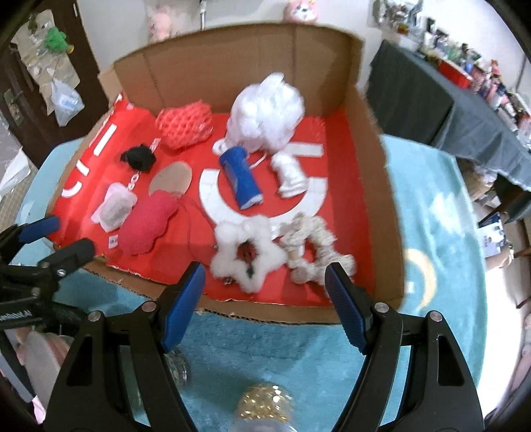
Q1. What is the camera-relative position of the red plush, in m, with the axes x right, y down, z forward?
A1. (-0.106, 0.010, 0.163)

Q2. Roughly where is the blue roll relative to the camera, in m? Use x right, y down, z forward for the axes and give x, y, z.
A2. (-0.022, -0.034, 0.199)

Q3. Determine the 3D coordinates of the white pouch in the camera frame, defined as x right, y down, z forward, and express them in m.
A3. (-0.176, -0.005, 0.196)

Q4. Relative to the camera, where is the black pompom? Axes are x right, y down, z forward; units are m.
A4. (-0.155, -0.066, 0.213)

